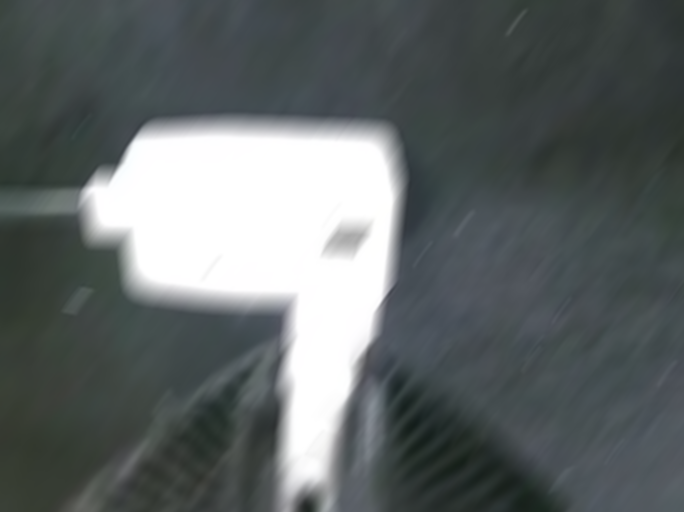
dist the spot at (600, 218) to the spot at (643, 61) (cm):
3
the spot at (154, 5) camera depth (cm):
13
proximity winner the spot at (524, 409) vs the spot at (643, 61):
spot at (643, 61)
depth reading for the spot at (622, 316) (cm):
17
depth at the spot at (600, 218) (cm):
15
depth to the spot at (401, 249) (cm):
16
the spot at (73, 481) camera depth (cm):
20
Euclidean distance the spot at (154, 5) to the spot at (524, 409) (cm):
13
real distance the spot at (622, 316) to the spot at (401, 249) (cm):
5
